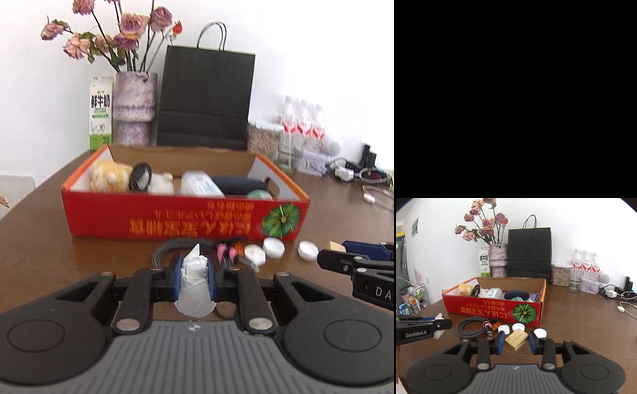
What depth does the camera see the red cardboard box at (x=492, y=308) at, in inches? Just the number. 11.3
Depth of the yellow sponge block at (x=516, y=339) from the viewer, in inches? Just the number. 5.5
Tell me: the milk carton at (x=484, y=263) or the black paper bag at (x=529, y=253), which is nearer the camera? black paper bag
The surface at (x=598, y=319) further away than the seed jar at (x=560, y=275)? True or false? false
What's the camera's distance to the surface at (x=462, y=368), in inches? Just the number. 1.9
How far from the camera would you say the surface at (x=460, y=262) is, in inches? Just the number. 35.7
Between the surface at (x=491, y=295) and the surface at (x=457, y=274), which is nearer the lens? surface at (x=491, y=295)
